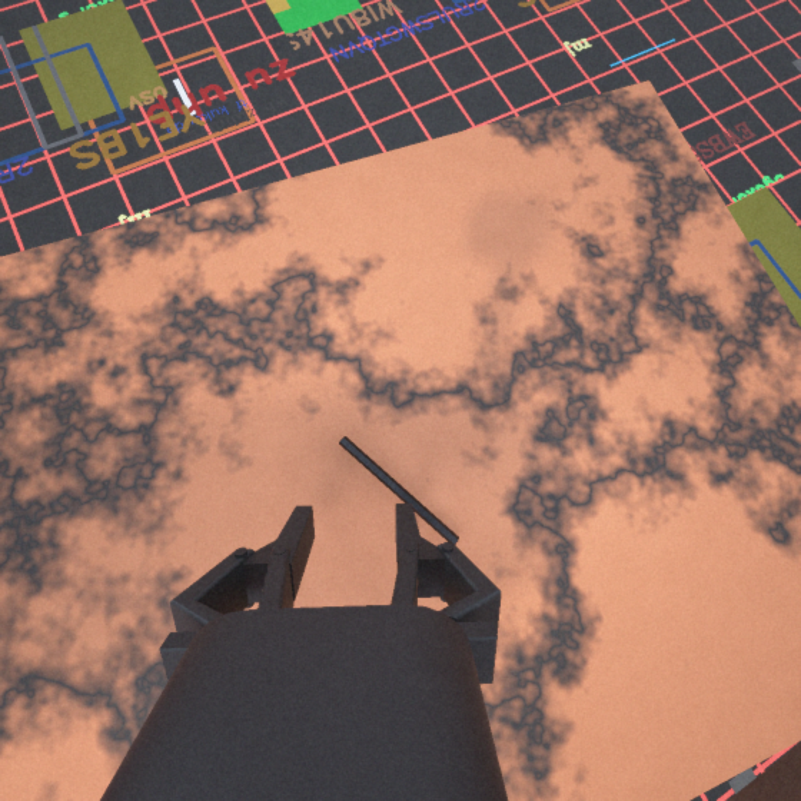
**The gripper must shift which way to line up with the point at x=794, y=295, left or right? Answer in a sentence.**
In this image, the point at x=794, y=295 sits on the gripper's right.

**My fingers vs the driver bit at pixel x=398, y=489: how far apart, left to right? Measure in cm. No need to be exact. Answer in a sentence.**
The side-to-side move that centers the gripper on the driver bit at pixel x=398, y=489 is 2 cm to the right.

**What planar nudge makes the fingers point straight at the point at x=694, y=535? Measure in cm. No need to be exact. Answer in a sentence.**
The alignment correction needed for the point at x=694, y=535 in the tool frame is 19 cm to the right and 2 cm down.

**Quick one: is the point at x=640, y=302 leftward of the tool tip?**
No.

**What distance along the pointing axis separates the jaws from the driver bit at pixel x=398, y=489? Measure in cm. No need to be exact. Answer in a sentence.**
For the fingertips to be even with the driver bit at pixel x=398, y=489, the arm must advance 2 cm.

